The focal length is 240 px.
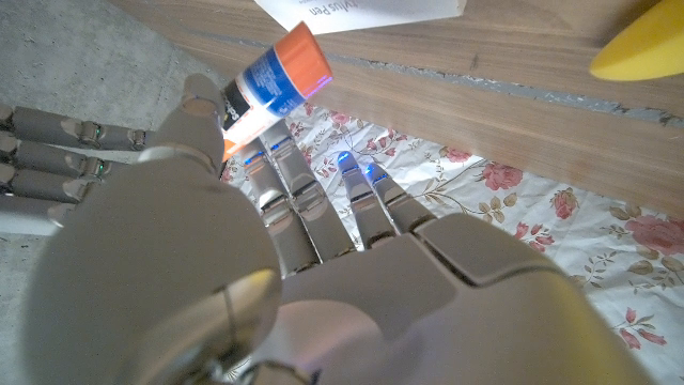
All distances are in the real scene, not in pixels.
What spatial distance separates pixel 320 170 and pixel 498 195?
391 millimetres

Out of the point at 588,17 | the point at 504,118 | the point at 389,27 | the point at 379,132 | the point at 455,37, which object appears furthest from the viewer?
the point at 379,132

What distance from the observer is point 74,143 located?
0.185 metres

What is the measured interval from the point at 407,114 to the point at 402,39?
198 mm

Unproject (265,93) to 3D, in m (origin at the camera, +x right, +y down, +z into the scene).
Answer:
(-0.034, -0.045, 0.113)

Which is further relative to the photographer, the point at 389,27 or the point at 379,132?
the point at 379,132

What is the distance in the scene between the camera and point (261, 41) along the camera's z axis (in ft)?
1.217

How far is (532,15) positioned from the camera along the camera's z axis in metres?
0.147

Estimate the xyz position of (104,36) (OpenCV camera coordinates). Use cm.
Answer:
(-51.5, -32.8, 53.1)

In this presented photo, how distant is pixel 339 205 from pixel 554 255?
1.324 feet

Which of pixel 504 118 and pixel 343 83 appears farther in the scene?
pixel 343 83

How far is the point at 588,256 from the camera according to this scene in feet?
1.210

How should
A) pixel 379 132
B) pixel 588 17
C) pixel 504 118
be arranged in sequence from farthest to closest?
pixel 379 132 > pixel 504 118 > pixel 588 17

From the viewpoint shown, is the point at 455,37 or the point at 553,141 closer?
the point at 455,37

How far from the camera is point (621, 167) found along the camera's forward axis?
0.272m

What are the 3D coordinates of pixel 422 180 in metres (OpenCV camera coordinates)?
(0.182, -0.035, 0.506)

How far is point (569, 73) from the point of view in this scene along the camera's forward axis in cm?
17.7

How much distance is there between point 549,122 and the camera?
0.811ft

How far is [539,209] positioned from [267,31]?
19.70 inches

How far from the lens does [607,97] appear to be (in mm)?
184

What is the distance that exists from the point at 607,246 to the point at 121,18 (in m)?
1.017

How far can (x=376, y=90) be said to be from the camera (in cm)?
36.0

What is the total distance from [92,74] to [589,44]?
822 millimetres
